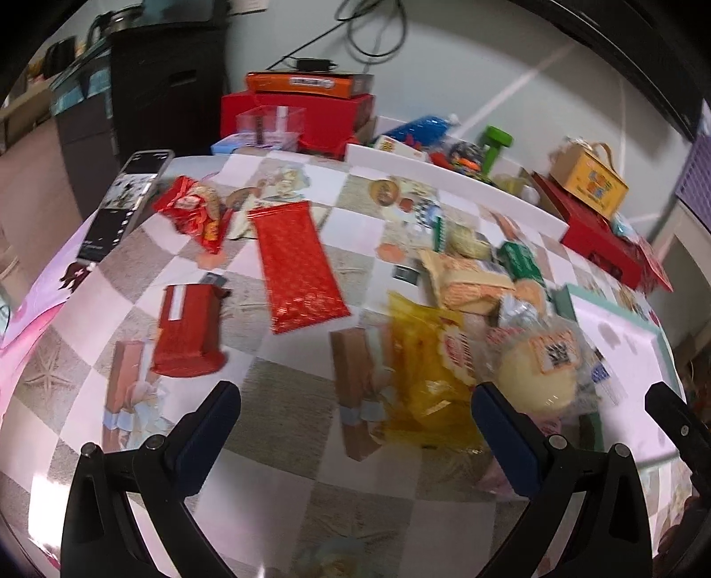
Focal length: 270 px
is the camera less than 29 cm away from the spot at 513,316
(A) No
(B) Yes
(B) Yes

Range to the spot at 318,245?
(A) 11 cm
(B) 23 cm
(B) 23 cm

Range to the spot at 397,303?
(A) 9 cm
(B) 19 cm
(B) 19 cm

Compared with the spot at 230,386, is the spot at 249,239 farther from the camera?
(A) Yes
(B) No
(A) Yes

From the camera's viewpoint, is the spot at 215,402 closer in than the spot at 224,313?
(A) No
(B) Yes
(B) Yes

Distance between the spot at 318,245 and the spot at 215,402 please
(A) 17 cm
(B) 78 cm
(C) 37 cm
(A) 17 cm

